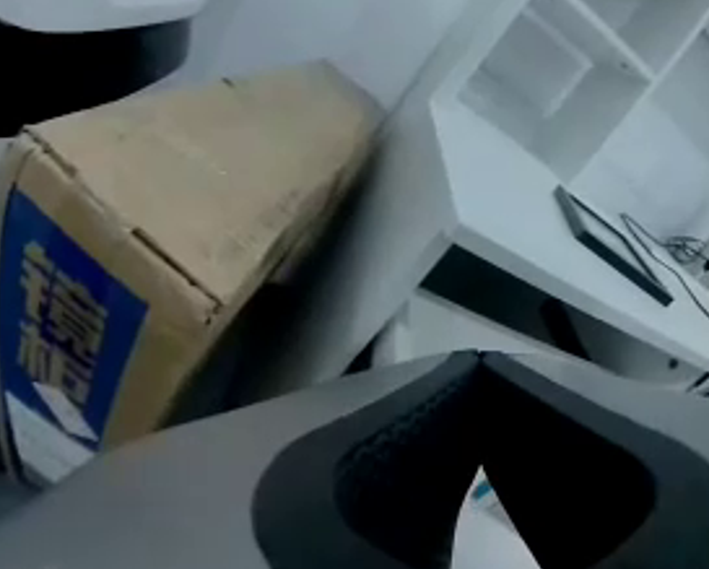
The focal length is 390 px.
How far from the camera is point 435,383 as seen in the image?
9.5cm

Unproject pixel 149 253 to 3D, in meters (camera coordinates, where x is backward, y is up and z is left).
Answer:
(-0.205, 0.011, 0.105)

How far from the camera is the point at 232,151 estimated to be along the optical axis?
0.300 m

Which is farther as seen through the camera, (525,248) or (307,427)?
(525,248)

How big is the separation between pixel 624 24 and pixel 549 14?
0.201 metres

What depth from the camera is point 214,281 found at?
218 mm

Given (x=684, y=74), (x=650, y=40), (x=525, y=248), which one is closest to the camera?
(x=525, y=248)

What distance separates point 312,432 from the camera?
0.082 metres

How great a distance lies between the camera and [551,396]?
8.3 centimetres

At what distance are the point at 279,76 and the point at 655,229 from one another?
100.0 cm

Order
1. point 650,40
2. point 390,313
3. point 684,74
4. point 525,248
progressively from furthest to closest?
point 684,74 → point 650,40 → point 390,313 → point 525,248

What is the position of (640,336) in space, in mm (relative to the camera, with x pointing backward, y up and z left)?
(-297, -61, -243)

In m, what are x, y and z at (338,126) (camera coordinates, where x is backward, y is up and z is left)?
(-0.476, 0.195, 0.026)

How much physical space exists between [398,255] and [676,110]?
0.866 metres

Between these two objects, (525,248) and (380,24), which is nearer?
(525,248)

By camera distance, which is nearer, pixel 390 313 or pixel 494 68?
pixel 390 313

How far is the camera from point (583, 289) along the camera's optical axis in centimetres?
27.1

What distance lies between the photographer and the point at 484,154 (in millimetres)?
418

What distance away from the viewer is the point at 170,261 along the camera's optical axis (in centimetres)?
20.8

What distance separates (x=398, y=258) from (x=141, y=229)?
0.602ft

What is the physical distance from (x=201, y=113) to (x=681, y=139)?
1.024 meters

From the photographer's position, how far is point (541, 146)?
70.0 cm

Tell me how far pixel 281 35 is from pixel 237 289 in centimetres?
66.0
